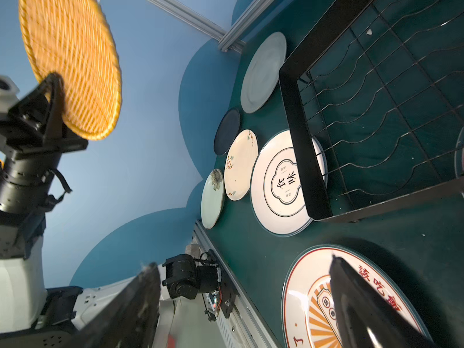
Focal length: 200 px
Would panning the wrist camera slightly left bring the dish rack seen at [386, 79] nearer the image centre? no
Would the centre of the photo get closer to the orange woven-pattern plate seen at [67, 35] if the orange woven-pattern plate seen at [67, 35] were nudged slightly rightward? yes
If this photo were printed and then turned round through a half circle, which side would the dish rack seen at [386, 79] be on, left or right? left
